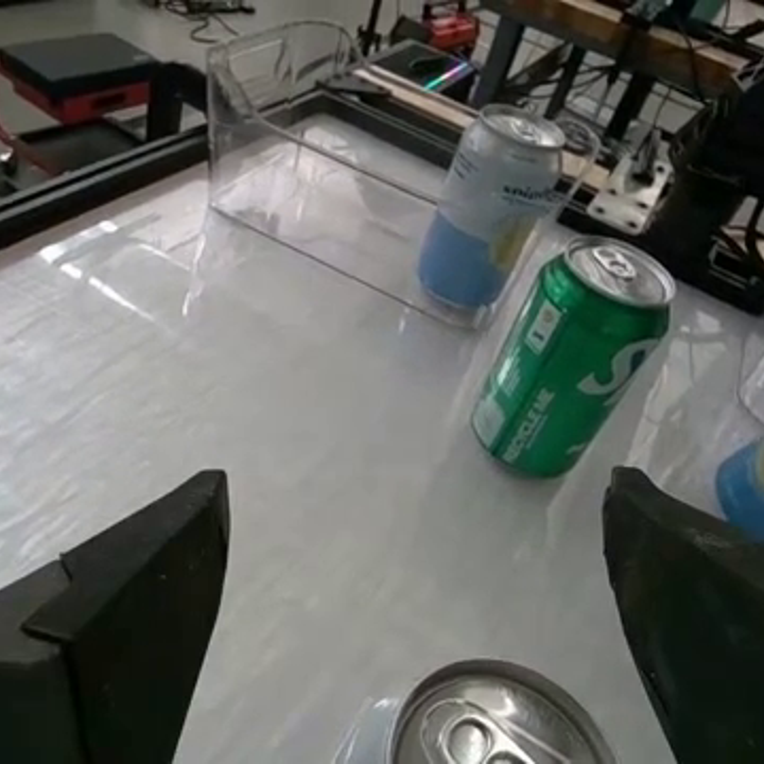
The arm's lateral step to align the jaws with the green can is 9.5 centimetres to the right.
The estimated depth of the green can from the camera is 31.1 centimetres.
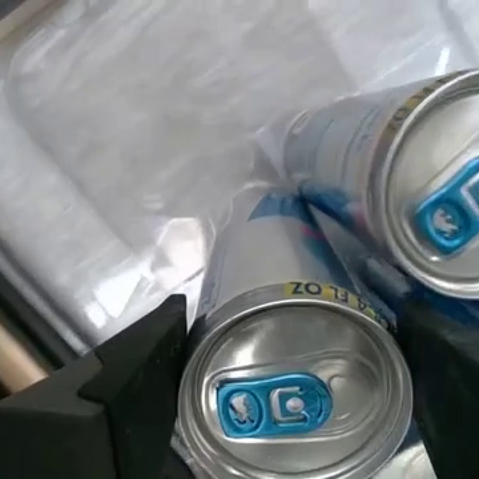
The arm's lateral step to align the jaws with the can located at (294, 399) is 0.2 centimetres to the left.
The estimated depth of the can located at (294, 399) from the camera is 9.4 centimetres.
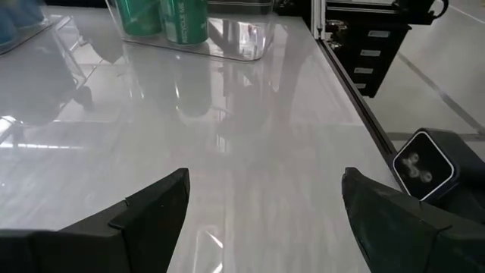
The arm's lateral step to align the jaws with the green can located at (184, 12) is 9.5 centimetres to the left.
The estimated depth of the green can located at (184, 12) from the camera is 34.3 centimetres.
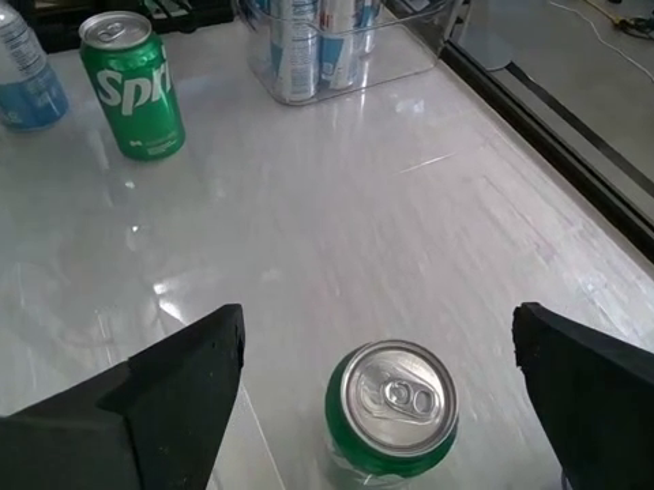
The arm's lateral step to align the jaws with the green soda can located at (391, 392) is 1.3 centimetres to the right.
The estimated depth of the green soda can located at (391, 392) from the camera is 20.5 centimetres.
